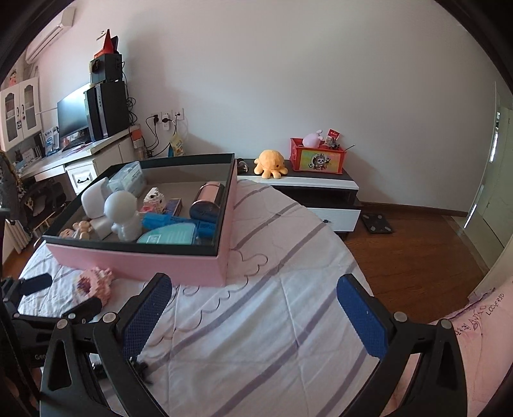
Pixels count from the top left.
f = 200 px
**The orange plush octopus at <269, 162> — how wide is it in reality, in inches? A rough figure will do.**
6 in

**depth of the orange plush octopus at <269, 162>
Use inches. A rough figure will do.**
42 in

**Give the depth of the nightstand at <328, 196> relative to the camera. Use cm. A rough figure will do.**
115 cm

